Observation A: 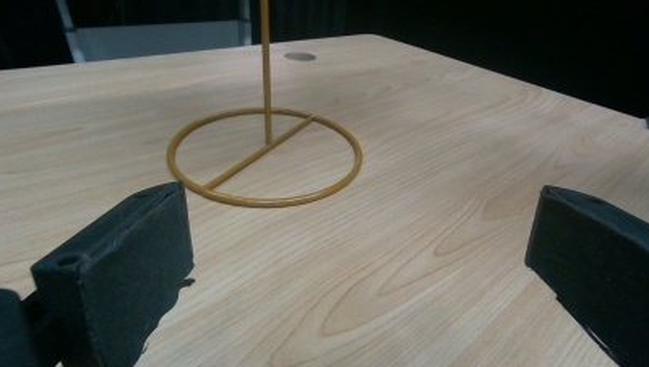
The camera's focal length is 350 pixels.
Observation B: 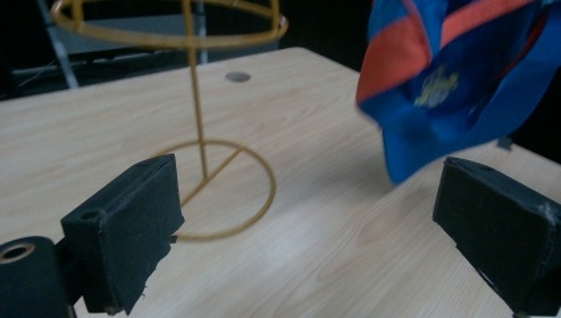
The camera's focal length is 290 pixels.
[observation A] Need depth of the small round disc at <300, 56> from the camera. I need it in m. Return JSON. {"result_m": 0.550}
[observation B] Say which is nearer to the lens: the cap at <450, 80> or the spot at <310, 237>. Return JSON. {"result": "cap at <450, 80>"}
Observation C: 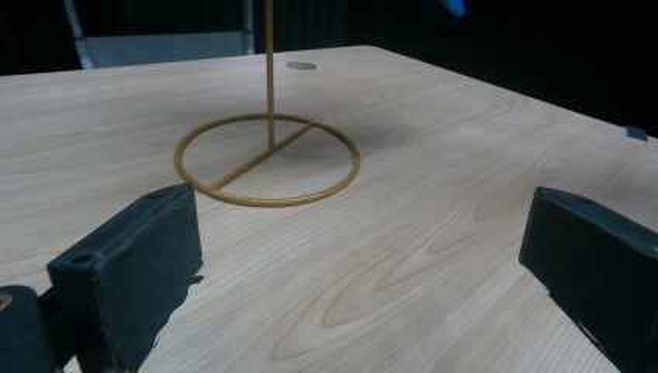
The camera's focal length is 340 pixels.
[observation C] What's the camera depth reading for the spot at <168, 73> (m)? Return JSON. {"result_m": 0.460}
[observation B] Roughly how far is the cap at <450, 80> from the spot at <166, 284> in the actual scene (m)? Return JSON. {"result_m": 0.286}
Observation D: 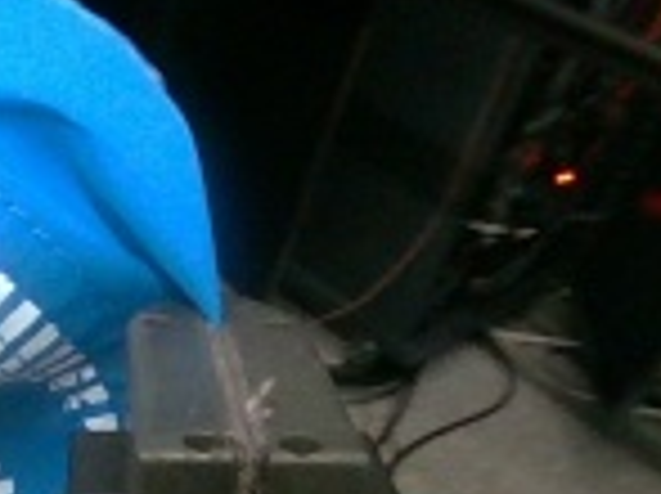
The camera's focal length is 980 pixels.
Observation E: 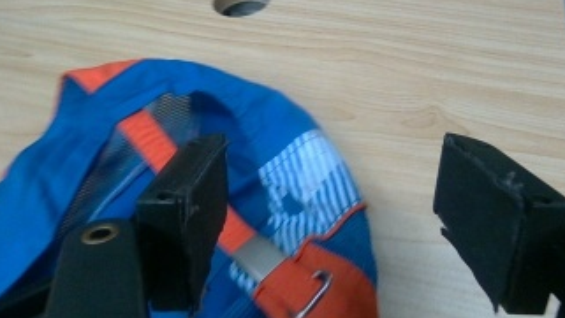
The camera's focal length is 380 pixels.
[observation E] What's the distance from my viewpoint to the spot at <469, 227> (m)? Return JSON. {"result_m": 0.085}
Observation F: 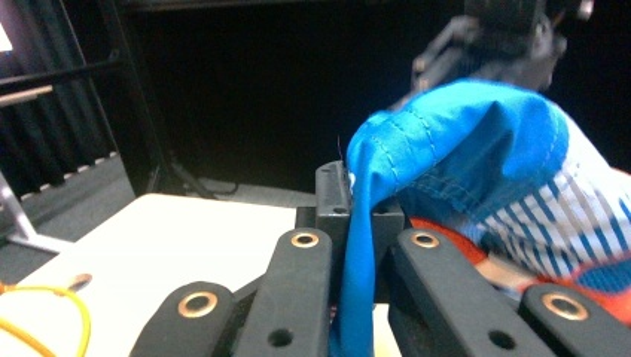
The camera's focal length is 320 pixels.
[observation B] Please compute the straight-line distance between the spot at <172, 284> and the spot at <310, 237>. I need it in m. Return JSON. {"result_m": 0.130}
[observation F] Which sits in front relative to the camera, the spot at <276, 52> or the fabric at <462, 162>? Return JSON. {"result": "fabric at <462, 162>"}
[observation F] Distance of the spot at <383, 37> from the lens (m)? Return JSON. {"result_m": 1.221}
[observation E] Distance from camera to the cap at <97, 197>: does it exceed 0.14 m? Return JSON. {"result": true}
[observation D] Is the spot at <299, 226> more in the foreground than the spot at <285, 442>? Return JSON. {"result": false}
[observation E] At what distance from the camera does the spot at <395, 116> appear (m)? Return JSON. {"result_m": 0.231}
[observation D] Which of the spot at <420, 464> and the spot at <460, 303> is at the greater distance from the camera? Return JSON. {"result": "spot at <460, 303>"}
